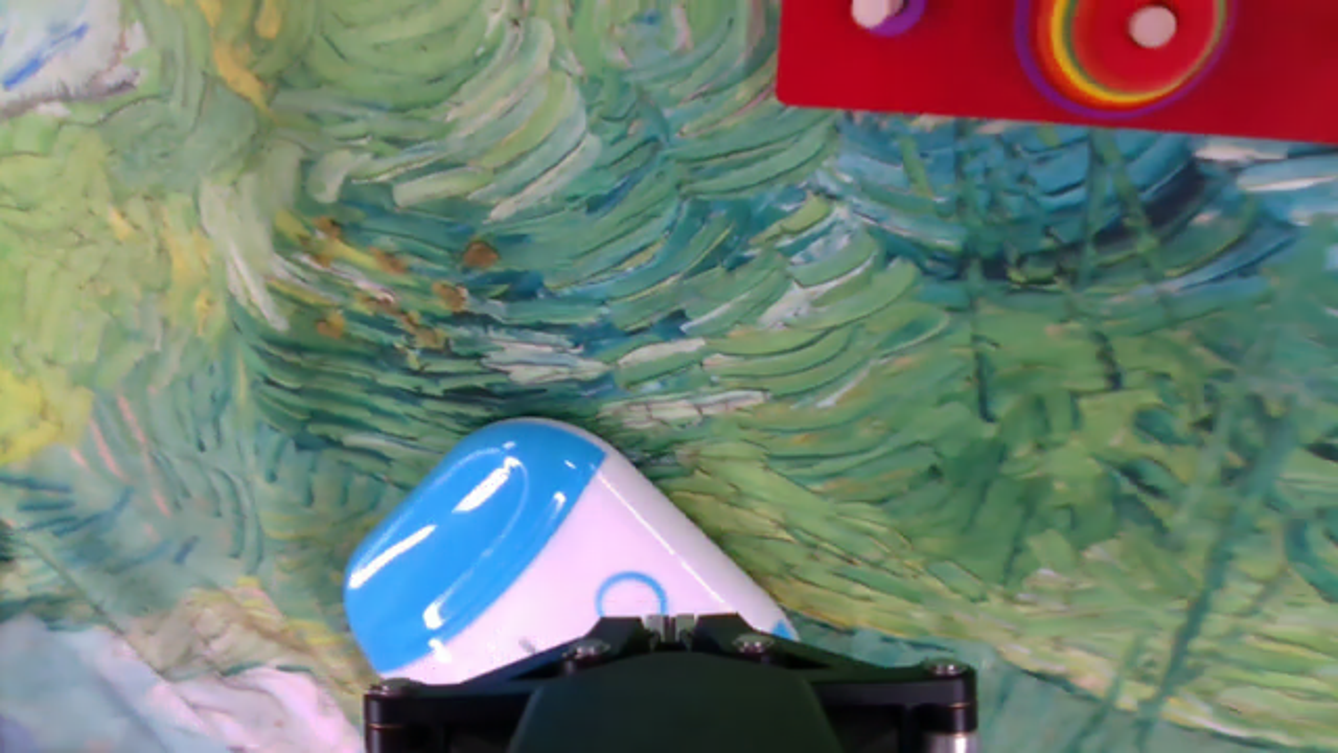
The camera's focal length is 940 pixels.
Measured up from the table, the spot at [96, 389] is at 0.0cm.
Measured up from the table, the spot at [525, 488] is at 2.3cm.
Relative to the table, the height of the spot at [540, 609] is 2.9cm.
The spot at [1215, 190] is 0.0cm above the table.
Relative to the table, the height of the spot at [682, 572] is 2.4cm.
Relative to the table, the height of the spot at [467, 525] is 2.4cm.
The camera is 30.4cm above the table.
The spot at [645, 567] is 2.5cm above the table.
